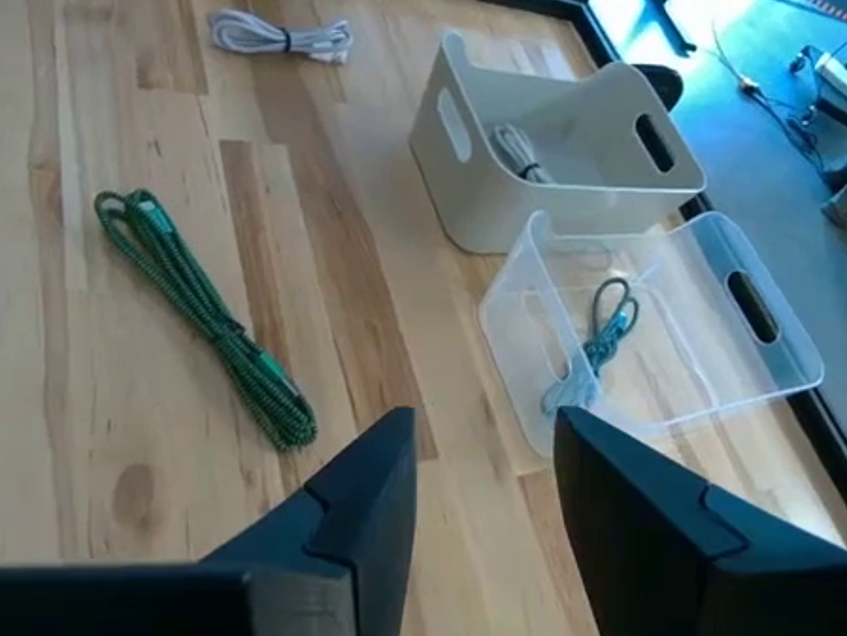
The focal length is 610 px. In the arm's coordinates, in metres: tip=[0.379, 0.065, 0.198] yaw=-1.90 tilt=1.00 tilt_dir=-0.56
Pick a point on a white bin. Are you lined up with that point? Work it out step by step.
White bin: pixel (715, 353)
Spot straight below the gripper: (299, 620)
Gap right in the image ≈ 0.304 m
Gap up in the image ≈ 0.212 m
Image right, in the arm's axes = (cos(yaw), sin(yaw)) = (cos(-1.90), sin(-1.90)) = (-0.323, -0.946)
Image up, in the arm's axes = (-sin(yaw), cos(yaw)) = (0.946, -0.323)
Move = gap right × image right + gap up × image up = 0.304 × (-0.323, -0.946) + 0.212 × (0.946, -0.323) = (0.102, -0.356) m
Target = tip + move = (0.379, 0.065) + (0.102, -0.356) = (0.481, -0.291) m
Length of the move = √(0.102² + (-0.356)²) = 0.370 m
Lined up (within 0.02 m)? 0.370 ≥ 0.02, so no
